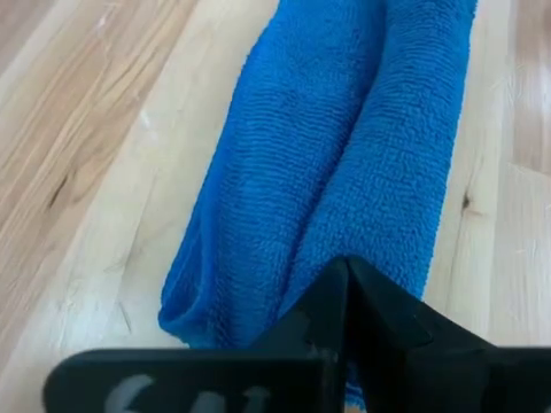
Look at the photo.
How do the point at 486,282 and the point at 217,216 compare, which is closer to the camera? Reply in plain English.
The point at 217,216, I think.
Farther one, the point at 59,311 or the point at 457,202? Reply in plain English.
The point at 457,202 lies farther out.
Estimate depth: the point at 318,39. I need it in meters. Reply in plain English.
0.140 m or so.
how far is the point at 318,39 from the point at 59,311 in real life
I need it in meters. Reply in plain English.
approx 0.133 m
